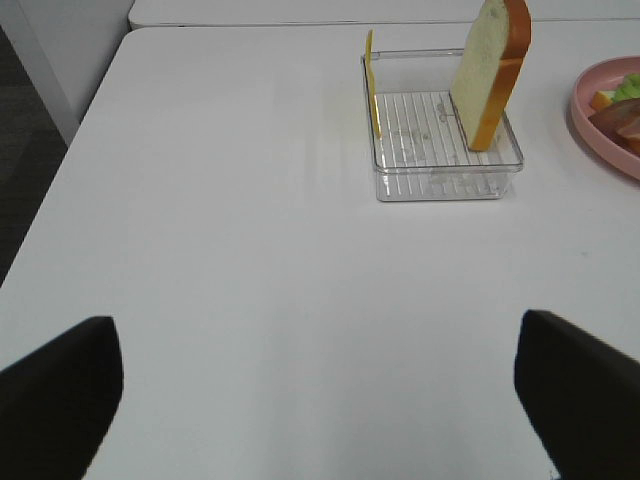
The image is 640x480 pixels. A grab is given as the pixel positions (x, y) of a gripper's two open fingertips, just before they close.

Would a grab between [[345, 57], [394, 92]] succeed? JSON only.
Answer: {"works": true}

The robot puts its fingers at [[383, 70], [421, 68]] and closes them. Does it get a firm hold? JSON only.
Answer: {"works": false, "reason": "misses"}

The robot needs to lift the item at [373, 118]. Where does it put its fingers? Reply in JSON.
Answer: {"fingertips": [[355, 108], [382, 107]]}

